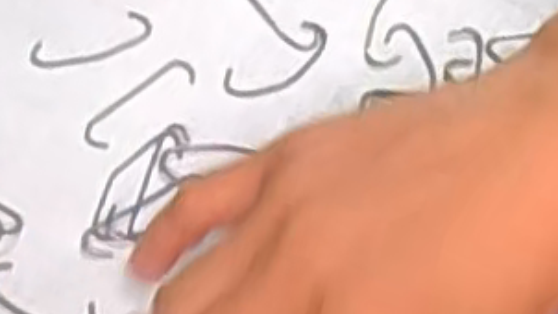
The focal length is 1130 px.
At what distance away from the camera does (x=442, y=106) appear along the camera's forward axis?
0.267m

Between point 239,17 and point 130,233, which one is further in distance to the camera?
point 239,17

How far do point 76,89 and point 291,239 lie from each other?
0.424 ft

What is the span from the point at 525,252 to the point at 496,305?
14 millimetres

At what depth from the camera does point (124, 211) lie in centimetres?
34.2

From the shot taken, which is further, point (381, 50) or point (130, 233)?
point (381, 50)

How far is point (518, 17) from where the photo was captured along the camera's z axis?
15.02 inches

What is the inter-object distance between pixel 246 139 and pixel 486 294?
123 mm

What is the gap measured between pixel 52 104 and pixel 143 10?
4.5 centimetres

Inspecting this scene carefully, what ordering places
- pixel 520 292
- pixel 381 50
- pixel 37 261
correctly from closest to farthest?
pixel 520 292 → pixel 37 261 → pixel 381 50

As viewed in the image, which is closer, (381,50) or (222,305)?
(222,305)

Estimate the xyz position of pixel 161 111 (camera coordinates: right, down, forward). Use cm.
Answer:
(-3.7, -1.4, 36.0)

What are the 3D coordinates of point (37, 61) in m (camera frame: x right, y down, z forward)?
(-0.078, -0.031, 0.366)

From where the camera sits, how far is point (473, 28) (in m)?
0.378

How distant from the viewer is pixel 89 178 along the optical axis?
349mm

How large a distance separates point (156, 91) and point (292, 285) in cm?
12.6

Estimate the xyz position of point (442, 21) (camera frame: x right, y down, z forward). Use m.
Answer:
(0.054, -0.045, 0.380)

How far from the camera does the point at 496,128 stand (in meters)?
0.258

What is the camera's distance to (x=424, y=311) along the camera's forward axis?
0.251 metres

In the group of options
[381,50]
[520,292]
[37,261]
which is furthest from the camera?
[381,50]

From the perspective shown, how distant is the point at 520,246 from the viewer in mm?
253

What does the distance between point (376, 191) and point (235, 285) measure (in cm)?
4.0

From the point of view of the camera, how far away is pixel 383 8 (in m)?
0.383
